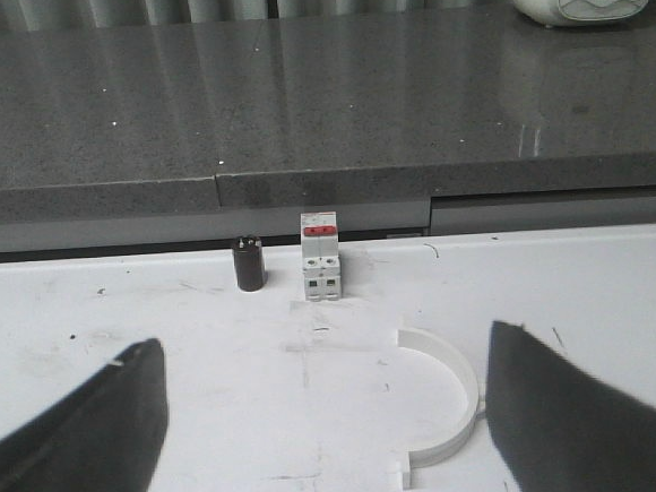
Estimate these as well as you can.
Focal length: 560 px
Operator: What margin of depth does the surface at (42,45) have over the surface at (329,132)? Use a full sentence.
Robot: From the viewpoint, the surface at (42,45) is farther than the surface at (329,132) by approximately 35 centimetres.
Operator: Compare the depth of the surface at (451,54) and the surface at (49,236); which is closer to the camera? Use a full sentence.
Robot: When the surface at (451,54) and the surface at (49,236) are compared by distance to the camera, the closer is the surface at (49,236).
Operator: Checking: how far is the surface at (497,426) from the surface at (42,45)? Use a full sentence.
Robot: The distance from the surface at (497,426) to the surface at (42,45) is 110 centimetres.
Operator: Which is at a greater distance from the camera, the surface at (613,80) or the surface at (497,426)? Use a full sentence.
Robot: Of the pair the surface at (613,80) and the surface at (497,426), the one farther out is the surface at (613,80).
